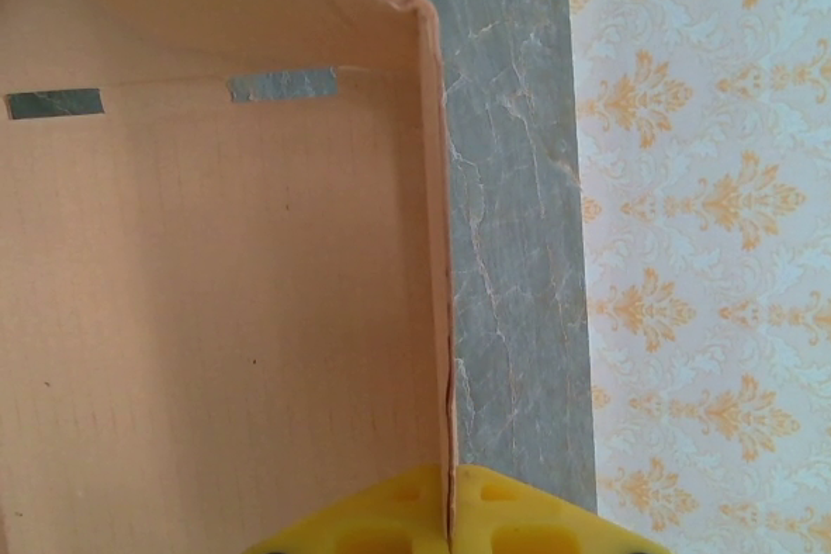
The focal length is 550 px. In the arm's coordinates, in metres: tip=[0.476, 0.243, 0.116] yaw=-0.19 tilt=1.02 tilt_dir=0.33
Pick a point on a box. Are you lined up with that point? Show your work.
Box: pixel (227, 343)
Going straight down, the gripper lands at: (288, 446)
Error right in the picture ≈ -0.008 m
Error up in the picture ≈ 0.023 m
Picture right, in the arm's axes = (cos(yaw), sin(yaw)) = (cos(-0.19), sin(-0.19)) = (0.982, -0.189)
Picture up, in the arm's axes = (-sin(yaw), cos(yaw)) = (0.189, 0.982)
Move = error right · picture right + error up · picture up = -0.008 · (0.982, -0.189) + 0.023 · (0.189, 0.982) = (-0.004, 0.024) m
Target = tip + move = (0.476, 0.243) + (-0.004, 0.024) = (0.472, 0.267) m
Length of the move = √((-0.004)² + 0.024²) = 0.024 m
Lined up (within 0.02 m)? 0.024 ≥ 0.02, so no
